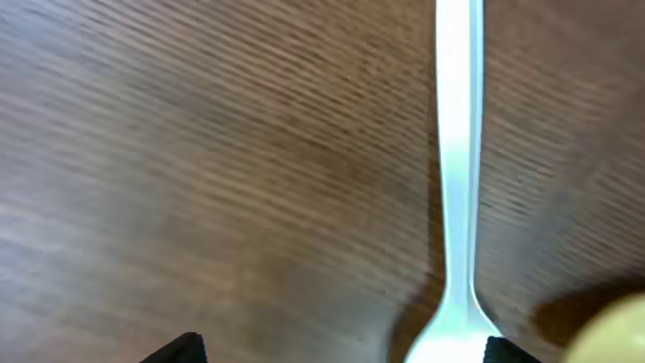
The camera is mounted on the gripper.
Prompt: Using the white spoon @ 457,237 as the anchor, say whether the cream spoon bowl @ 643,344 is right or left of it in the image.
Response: Right.

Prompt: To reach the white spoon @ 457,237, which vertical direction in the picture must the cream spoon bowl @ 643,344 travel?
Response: Up.

